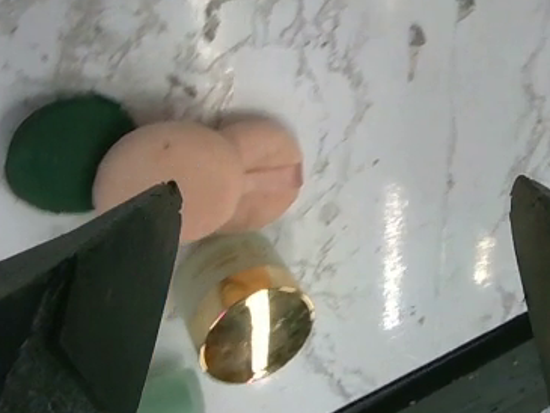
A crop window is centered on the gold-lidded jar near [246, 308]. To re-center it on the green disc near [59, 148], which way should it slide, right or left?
left
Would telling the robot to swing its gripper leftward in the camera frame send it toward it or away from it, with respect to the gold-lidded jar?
toward it
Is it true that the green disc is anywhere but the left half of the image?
no
